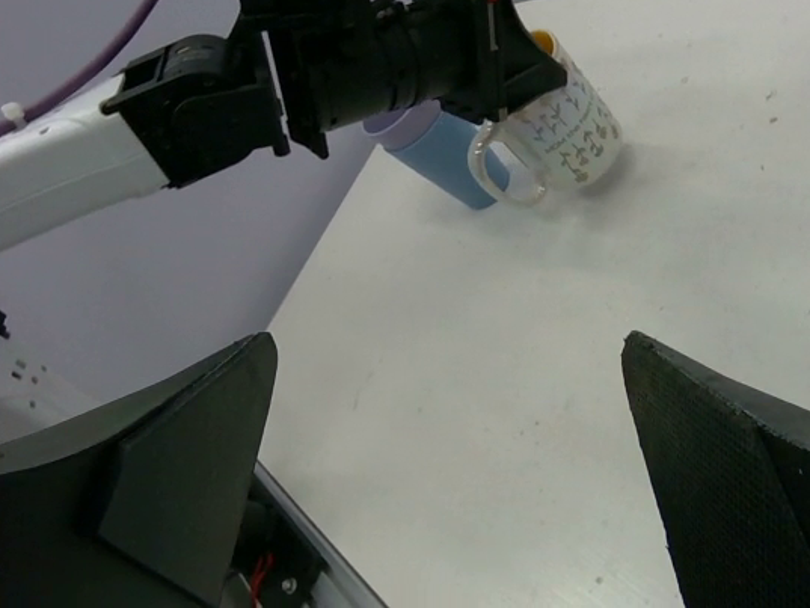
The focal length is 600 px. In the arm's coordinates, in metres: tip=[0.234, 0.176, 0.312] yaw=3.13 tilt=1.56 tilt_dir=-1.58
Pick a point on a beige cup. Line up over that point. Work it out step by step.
Beige cup: at (564, 136)
Spot straight below the gripper: (786, 550)
Error right in the image ≈ -0.042 m
Error up in the image ≈ 0.294 m
Image right, in the arm's axes = (cos(yaw), sin(yaw)) = (cos(3.13), sin(3.13)) = (-1.000, 0.012)
Image up, in the arm's axes = (-sin(yaw), cos(yaw)) = (-0.012, -1.000)
Move = error right × image right + error up × image up = -0.042 × (-1.000, 0.012) + 0.294 × (-0.012, -1.000) = (0.038, -0.295) m
New position = tip + move = (0.234, 0.176) + (0.038, -0.295) = (0.272, -0.119) m
Length of the move = √(0.038² + (-0.295)²) = 0.297 m
Already lined up (within 0.02 m)? 0.297 ≥ 0.02, so no
